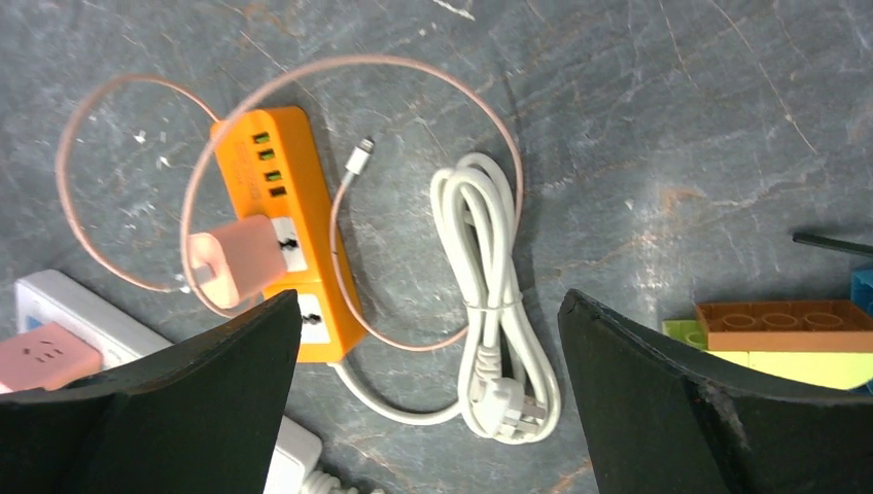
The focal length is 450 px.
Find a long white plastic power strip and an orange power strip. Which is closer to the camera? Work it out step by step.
Long white plastic power strip: pixel (53, 298), depth ~ 37.3 cm
Orange power strip: pixel (268, 154), depth ~ 25.7 cm
Comparison: 25.7 < 37.3
Answer: orange power strip
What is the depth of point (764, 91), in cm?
19.3
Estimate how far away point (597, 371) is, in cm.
11.5
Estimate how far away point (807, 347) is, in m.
0.190
